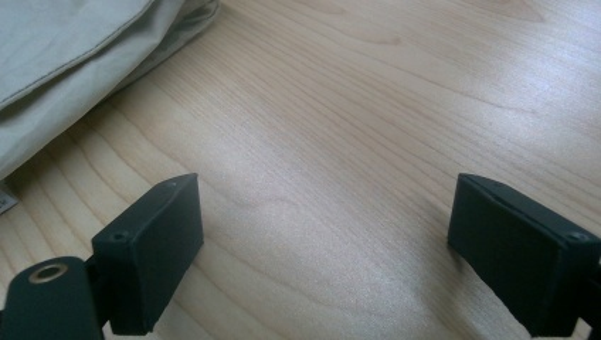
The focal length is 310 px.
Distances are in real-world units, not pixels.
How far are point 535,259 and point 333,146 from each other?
2.79 inches

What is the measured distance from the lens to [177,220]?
2.87 inches

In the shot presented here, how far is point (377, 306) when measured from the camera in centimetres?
9.0

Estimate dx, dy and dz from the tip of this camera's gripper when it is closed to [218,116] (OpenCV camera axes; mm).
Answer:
(-41, -28, 12)

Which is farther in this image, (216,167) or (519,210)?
(216,167)

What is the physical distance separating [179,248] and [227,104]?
7.0 centimetres

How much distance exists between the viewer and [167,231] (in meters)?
0.069

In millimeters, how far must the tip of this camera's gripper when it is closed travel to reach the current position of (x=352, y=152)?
17

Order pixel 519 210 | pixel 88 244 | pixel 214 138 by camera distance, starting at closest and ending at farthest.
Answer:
pixel 519 210, pixel 88 244, pixel 214 138

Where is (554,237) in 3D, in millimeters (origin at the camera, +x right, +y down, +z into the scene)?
(48, 13, 57)

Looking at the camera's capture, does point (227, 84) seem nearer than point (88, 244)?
No

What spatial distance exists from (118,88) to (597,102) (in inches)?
7.89

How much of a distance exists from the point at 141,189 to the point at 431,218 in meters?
0.101

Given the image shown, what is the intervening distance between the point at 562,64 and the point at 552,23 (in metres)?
0.030

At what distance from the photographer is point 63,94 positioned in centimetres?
10.0

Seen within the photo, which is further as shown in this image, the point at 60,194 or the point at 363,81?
the point at 363,81

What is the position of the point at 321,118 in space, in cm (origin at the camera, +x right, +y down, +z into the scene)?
(0.9, -2.1, 12.4)

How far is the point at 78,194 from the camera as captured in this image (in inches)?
4.21

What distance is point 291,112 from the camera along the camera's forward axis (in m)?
0.125

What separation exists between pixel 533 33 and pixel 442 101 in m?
0.070

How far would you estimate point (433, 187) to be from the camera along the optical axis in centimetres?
10.9

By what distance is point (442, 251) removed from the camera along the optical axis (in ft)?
0.322

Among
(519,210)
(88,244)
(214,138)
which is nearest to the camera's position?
(519,210)

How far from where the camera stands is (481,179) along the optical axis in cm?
8.1

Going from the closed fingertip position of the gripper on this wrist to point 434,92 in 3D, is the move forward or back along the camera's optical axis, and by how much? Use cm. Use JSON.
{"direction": "forward", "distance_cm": 1.8}

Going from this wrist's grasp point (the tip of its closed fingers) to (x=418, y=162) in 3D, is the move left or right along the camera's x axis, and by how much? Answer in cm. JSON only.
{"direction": "right", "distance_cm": 3.5}

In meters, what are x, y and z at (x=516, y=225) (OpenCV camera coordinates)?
(0.046, 0.012, 0.065)
